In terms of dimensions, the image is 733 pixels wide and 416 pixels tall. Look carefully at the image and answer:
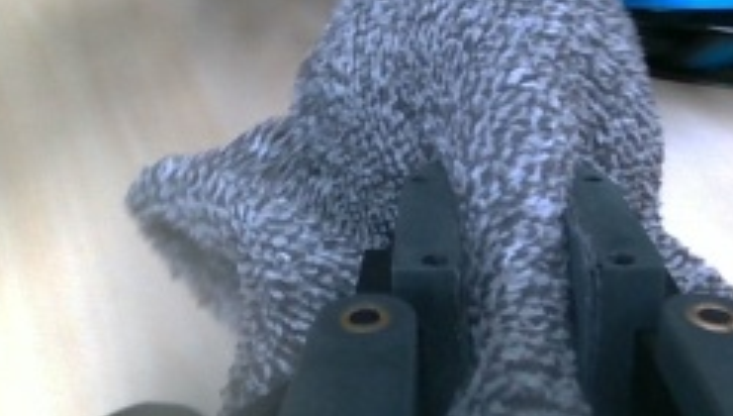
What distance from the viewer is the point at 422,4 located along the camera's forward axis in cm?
9.5

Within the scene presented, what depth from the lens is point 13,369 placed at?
18.8cm

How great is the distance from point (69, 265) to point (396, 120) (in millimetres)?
138

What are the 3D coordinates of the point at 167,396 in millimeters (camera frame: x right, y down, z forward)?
(-48, 46, 169)

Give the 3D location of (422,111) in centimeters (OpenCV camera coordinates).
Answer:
(0.8, -1.4, 9.1)

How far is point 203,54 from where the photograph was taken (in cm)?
21.3

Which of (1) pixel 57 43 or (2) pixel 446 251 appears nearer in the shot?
(2) pixel 446 251

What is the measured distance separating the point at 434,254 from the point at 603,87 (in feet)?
0.122

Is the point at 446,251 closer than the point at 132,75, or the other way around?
the point at 446,251

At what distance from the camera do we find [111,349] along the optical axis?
0.591 feet

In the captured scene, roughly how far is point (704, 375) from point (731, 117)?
0.382 ft

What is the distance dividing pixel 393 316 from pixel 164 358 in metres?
0.125

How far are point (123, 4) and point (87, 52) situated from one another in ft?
0.069

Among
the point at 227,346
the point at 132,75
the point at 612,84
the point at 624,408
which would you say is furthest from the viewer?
the point at 132,75

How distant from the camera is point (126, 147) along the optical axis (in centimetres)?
20.7

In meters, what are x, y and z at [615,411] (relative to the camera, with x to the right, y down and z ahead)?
(0.026, 0.021, 0.066)

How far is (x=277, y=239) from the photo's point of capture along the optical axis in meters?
0.092

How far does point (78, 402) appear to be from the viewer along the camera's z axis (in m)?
0.177

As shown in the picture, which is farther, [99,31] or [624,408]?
[99,31]

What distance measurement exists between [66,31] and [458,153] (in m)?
0.202

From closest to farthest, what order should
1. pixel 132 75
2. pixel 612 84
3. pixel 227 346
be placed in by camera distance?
pixel 612 84, pixel 227 346, pixel 132 75

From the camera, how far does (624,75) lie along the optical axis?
8.8cm

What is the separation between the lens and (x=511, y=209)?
0.244 feet
